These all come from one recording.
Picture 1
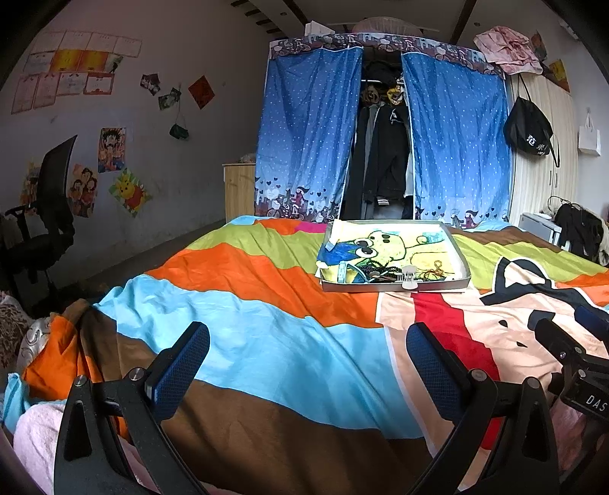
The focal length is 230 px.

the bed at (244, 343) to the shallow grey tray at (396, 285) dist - 1.1 ft
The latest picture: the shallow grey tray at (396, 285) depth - 1.5 ft
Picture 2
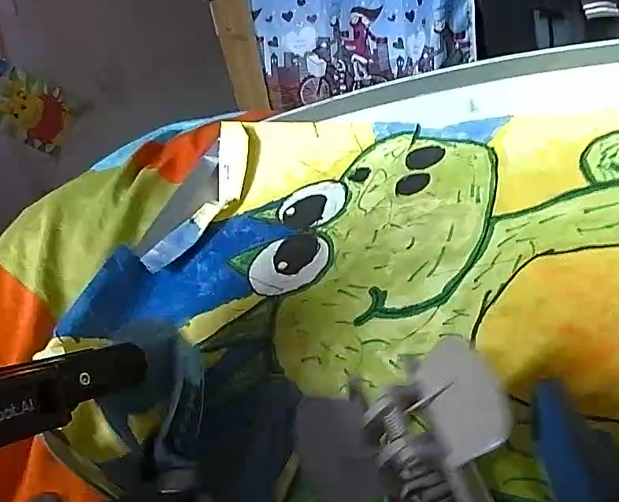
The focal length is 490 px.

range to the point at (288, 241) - 0.9 ft
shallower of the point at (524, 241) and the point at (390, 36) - The point at (524, 241)
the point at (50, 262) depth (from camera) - 1.4 ft
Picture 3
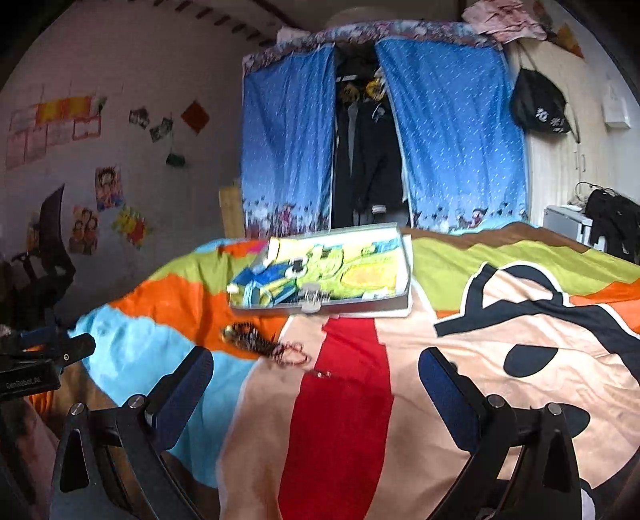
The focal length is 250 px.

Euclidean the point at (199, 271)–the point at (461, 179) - 3.9 ft
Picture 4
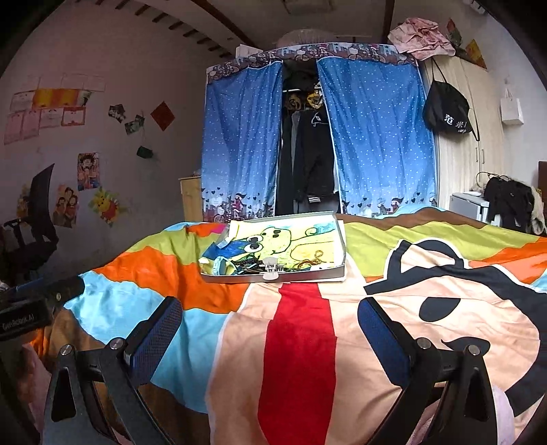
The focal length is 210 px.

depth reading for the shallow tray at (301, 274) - 1.5 ft
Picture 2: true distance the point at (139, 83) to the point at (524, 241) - 7.2 ft
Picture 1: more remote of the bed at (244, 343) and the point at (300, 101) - The point at (300, 101)
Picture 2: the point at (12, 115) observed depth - 5.4 ft
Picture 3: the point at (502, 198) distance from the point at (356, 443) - 3.9 ft
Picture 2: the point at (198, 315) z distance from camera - 0.9 ft
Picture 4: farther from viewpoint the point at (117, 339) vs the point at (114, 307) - The point at (114, 307)
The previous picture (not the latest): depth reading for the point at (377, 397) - 0.9 ft
